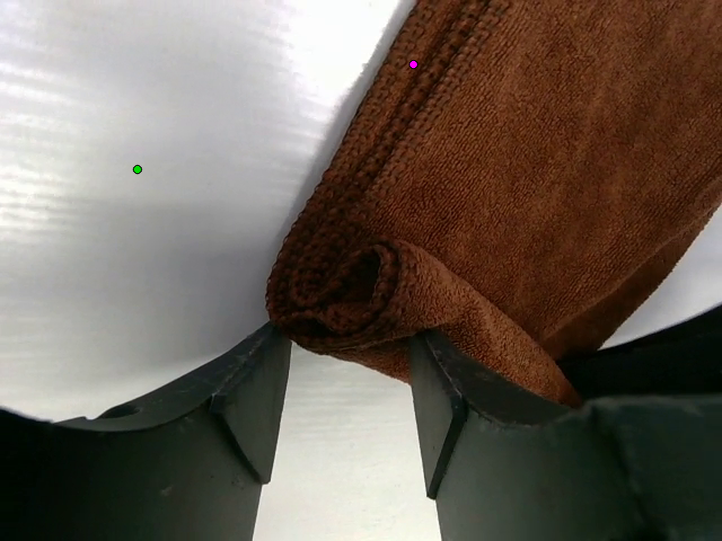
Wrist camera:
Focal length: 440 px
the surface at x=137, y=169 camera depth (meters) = 0.111
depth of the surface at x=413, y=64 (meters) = 0.119
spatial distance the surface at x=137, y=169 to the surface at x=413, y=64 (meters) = 0.078
